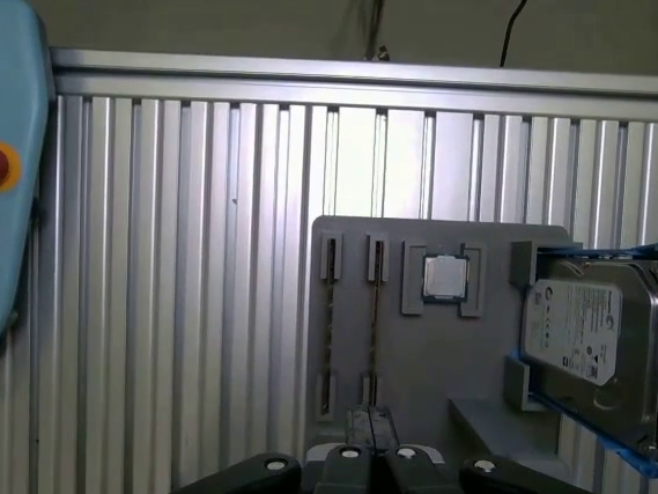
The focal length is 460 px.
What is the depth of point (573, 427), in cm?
38.1
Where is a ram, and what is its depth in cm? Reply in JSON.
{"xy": [375, 332], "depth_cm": 36.4}
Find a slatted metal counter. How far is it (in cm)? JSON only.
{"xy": [172, 286], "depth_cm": 37.1}
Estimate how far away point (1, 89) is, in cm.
32.6
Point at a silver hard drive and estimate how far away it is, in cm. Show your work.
Location: (589, 332)
Opposite edges: (598, 430), (613, 259)
Apparent size = √((613 − 598)² + (430 − 259)²) = 172 px
True size ≈ 9.9 cm
Distance from the camera = focal length × true size ÷ apparent size = 460 × 9.9 ÷ 172 = 26.5 cm
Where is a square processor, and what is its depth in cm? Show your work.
Location: (445, 277)
Opposite edges: (423, 276), (466, 279)
Apparent size = √((466 − 423)² + (279 − 276)²) = 43 px
True size ≈ 3.3 cm
Distance from the camera = focal length × true size ÷ apparent size = 460 × 3.3 ÷ 43 = 35.3 cm
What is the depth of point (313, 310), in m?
0.367
